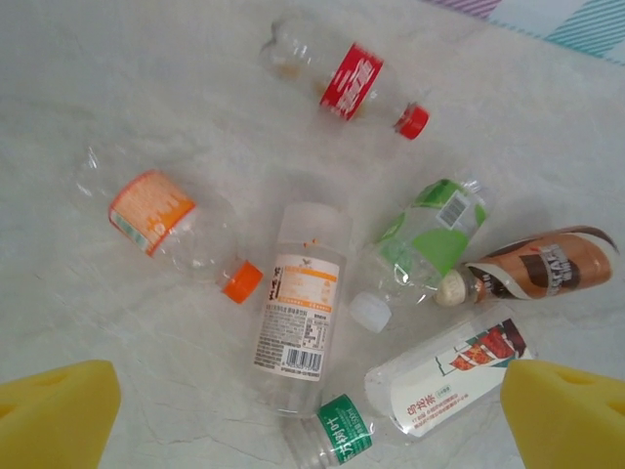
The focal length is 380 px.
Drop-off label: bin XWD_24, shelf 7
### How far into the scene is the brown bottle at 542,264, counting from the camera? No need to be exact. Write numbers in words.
thirty-three centimetres

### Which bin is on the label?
The label says bin XWD_24.

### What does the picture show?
Several plastic bottles with different coloured labels lie on a pale surface, with yellow gripper tips at the lower edges.

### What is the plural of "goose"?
Geese

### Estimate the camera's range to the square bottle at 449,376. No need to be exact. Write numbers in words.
twenty-eight centimetres

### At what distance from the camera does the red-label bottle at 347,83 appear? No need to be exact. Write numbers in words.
thirty-two centimetres

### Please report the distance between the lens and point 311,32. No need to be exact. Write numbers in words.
thirty-two centimetres

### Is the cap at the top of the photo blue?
No, the cap at the top of the photo is red.

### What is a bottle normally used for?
A bottle is normally used for holding drinks or other liquids.

